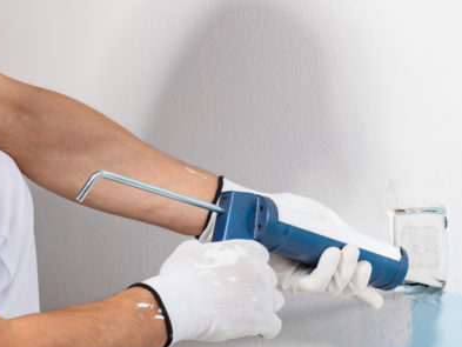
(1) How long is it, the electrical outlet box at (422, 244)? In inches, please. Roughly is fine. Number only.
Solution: 4
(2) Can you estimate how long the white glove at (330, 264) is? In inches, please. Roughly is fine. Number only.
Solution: 10
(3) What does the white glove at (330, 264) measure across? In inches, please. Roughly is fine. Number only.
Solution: 4
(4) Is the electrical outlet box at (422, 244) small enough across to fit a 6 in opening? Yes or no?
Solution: Yes
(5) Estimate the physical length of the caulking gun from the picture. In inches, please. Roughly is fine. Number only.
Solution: 16
